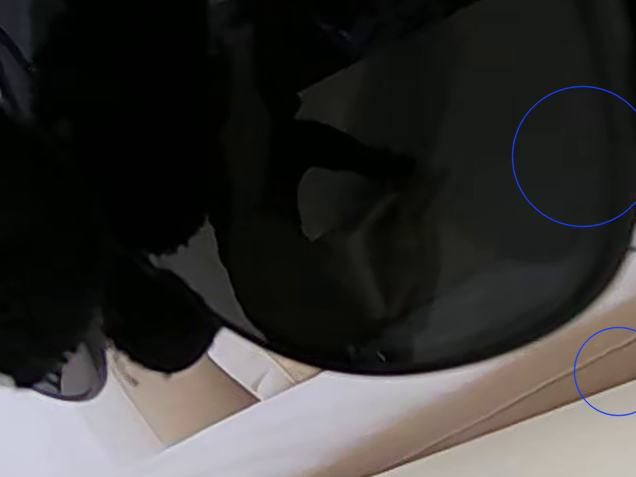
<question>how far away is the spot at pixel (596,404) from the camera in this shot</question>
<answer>42.5 cm</answer>
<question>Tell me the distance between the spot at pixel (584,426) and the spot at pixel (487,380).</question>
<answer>7.3 cm</answer>
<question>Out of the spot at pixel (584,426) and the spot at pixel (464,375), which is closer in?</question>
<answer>the spot at pixel (584,426)</answer>
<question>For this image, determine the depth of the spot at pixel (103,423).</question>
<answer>57.6 cm</answer>
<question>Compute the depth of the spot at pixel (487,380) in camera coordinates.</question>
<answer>46.6 cm</answer>
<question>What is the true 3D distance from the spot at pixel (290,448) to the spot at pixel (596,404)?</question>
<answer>20.2 cm</answer>
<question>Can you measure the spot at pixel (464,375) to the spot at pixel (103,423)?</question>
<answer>28.4 cm</answer>
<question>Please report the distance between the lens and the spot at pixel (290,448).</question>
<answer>51.5 cm</answer>
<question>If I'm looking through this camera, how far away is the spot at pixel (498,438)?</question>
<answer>44.6 cm</answer>
